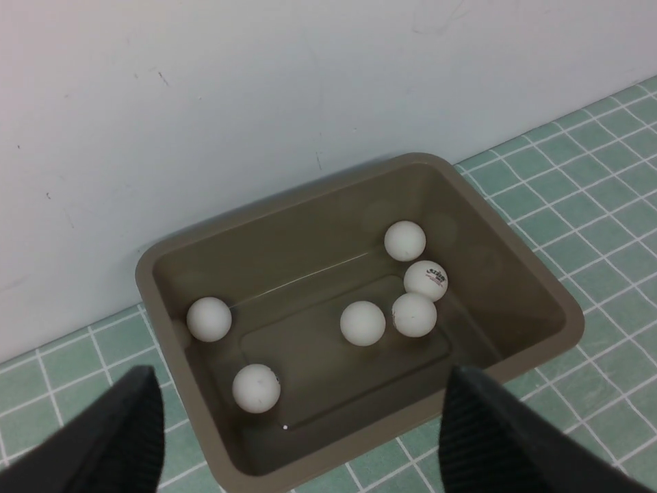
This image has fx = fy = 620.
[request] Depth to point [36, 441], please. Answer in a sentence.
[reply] The distance from the camera to point [36, 441] is 48.8 cm.
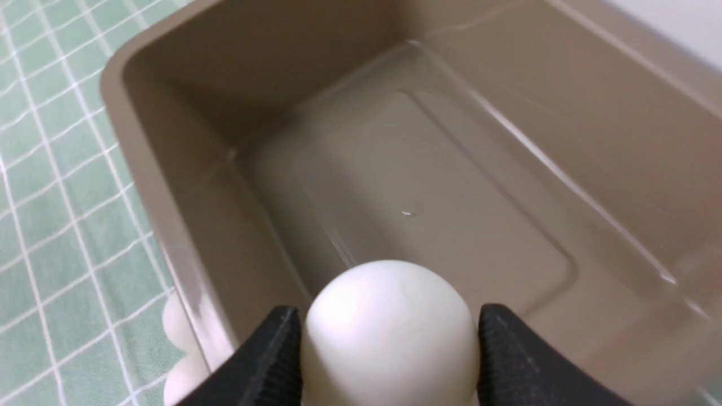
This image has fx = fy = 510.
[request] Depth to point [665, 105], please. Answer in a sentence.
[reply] The distance from the camera to point [665, 105] is 22.4 cm.
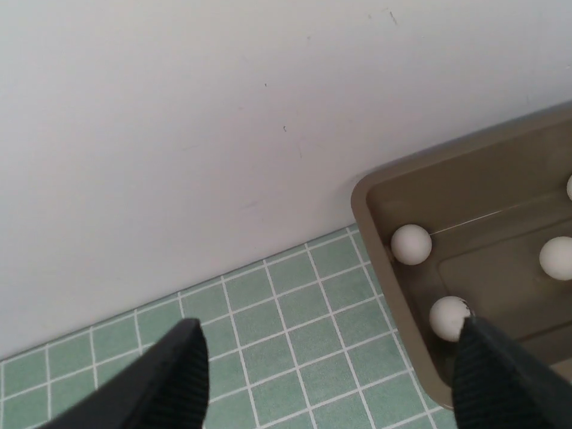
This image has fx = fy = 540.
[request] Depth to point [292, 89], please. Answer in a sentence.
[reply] The distance from the camera to point [292, 89] is 42.0 cm.
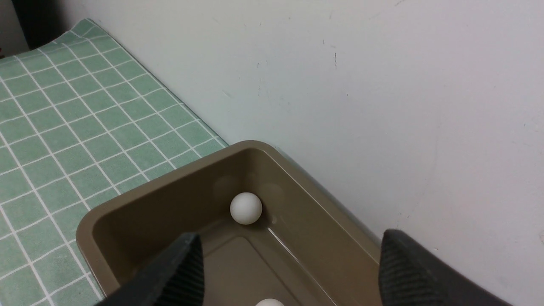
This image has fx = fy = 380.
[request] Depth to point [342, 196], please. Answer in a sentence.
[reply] The distance from the camera to point [342, 196] is 46.5 cm.
